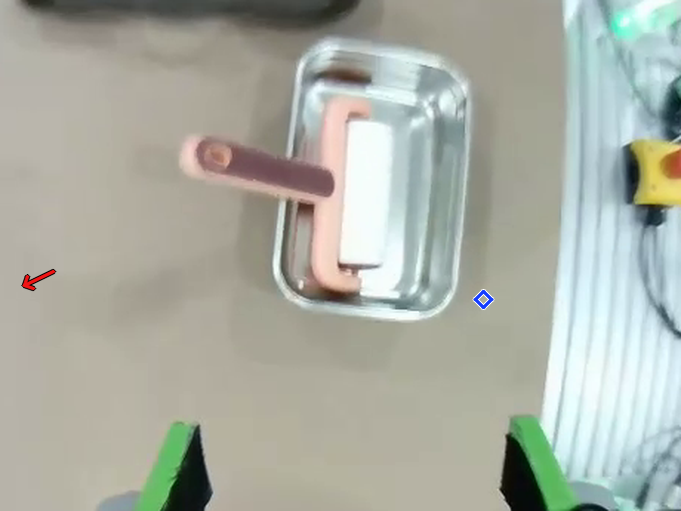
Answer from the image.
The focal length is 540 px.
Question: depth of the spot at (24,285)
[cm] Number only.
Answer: 36.6

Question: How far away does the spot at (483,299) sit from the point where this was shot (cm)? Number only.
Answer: 42.7

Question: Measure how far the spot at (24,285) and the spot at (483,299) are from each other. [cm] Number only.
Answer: 36.6

